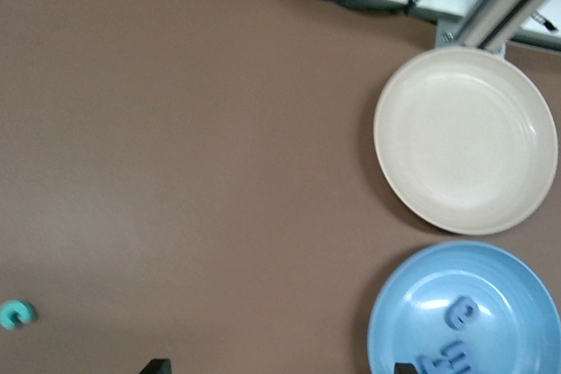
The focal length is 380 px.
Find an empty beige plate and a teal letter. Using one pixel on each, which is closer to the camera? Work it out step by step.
Empty beige plate: at (465, 141), depth ≈ 40.6 cm
Teal letter: at (15, 313), depth ≈ 34.3 cm
Depths: 34.3 < 40.6
Closer: teal letter
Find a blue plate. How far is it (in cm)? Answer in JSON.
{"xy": [538, 293], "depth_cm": 37.9}
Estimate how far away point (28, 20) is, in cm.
37.5
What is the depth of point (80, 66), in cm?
37.6
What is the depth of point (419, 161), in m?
0.398
